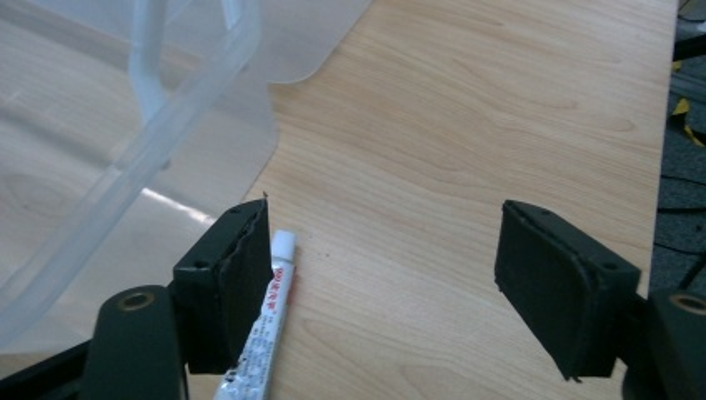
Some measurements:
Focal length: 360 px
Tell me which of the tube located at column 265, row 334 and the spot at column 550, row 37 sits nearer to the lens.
tube located at column 265, row 334
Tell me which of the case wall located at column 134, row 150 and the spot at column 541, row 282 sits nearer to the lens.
spot at column 541, row 282
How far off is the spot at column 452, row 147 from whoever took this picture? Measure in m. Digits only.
0.249
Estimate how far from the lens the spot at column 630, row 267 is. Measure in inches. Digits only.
2.7
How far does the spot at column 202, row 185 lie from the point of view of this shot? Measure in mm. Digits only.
233
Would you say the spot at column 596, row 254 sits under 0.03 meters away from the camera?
no
